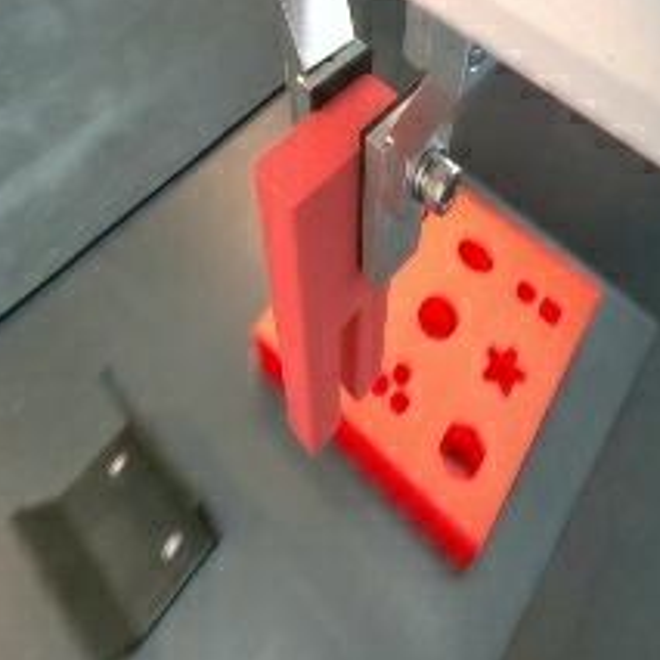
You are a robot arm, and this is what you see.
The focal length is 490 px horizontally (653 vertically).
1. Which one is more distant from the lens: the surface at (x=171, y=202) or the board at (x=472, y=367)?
surface at (x=171, y=202)
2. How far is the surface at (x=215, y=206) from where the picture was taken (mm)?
555
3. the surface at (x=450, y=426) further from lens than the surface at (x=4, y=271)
no
